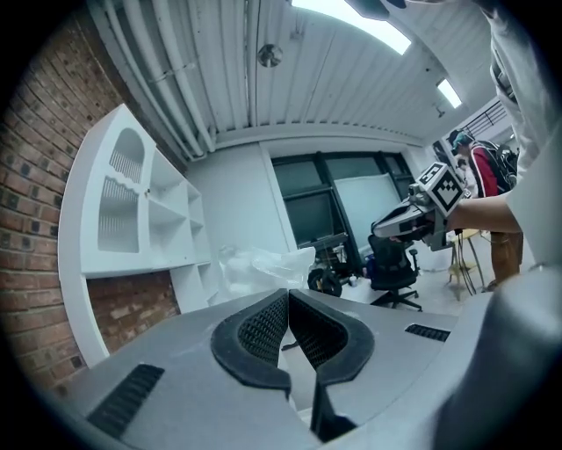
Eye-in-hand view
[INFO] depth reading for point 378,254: 1.67 m
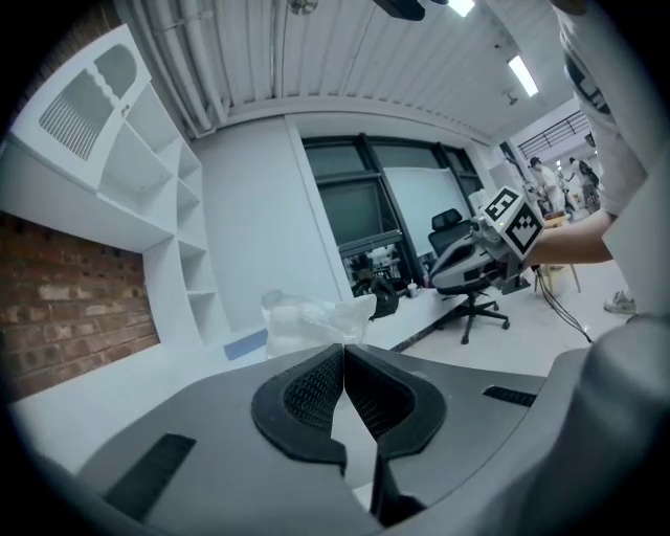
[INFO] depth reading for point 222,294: 1.02 m
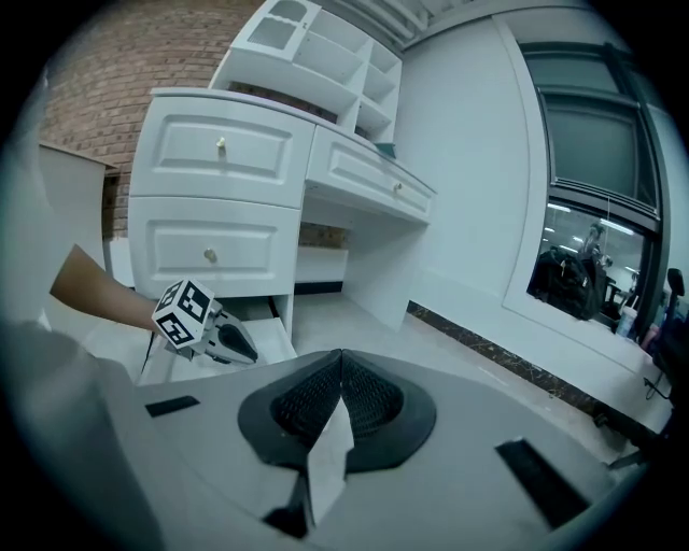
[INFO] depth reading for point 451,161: 0.82 m
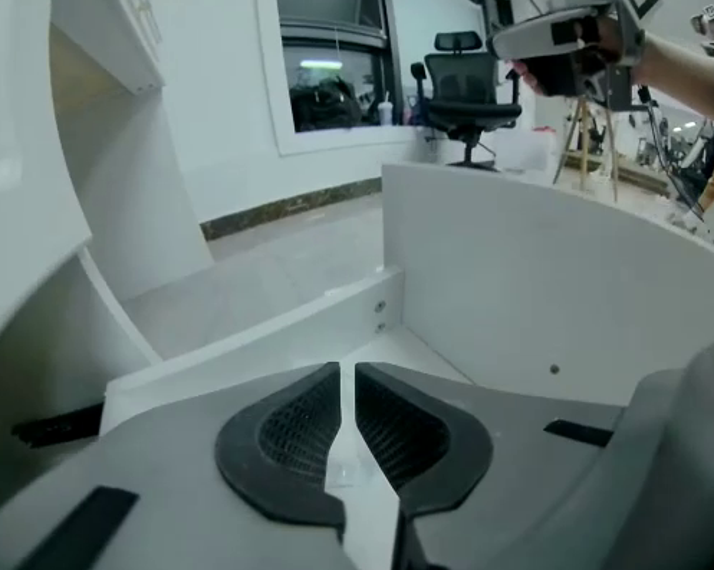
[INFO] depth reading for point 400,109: 1.33 m
